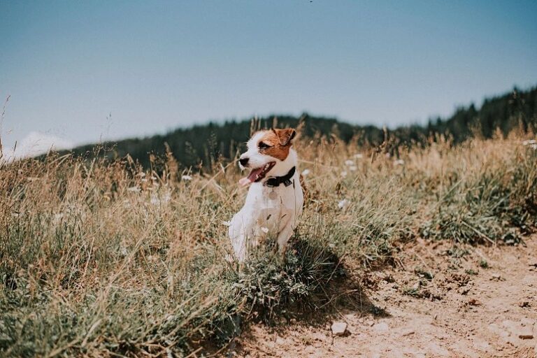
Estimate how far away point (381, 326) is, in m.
2.938
